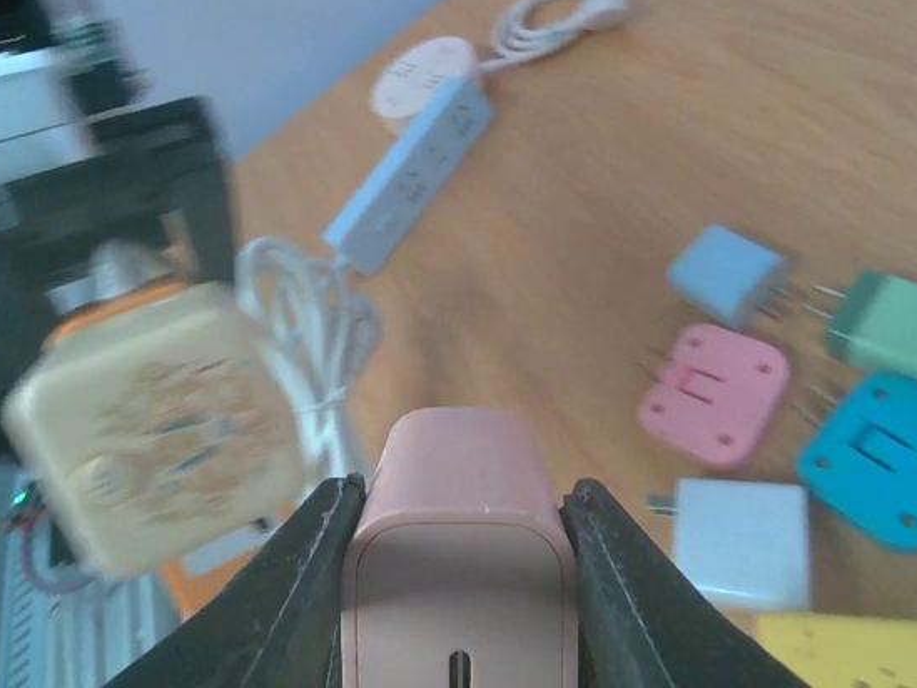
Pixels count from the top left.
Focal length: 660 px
Spin the picture half a turn in its own plane. Which side of the beige cube adapter located at 149,419 is the white plug located at 742,550 on then, right or left?
Answer: Left.
If an editor dragged the two together until they overlapped, respecting occlusion by depth, which of the white plug located at 742,550 or the beige cube adapter located at 149,419 would stay fully visible?
Answer: The beige cube adapter.
By the rule that equal-sized things look smaller with distance, which of two equal-sized objects at these positions would seem largest, the white plug located at 742,550 or the beige cube adapter located at 149,419?
Answer: The beige cube adapter.
If the robot finishes with the white plug located at 742,550 and moves on to the beige cube adapter located at 149,419, is its sideways motion in the image to the left or right?
Answer: Left.
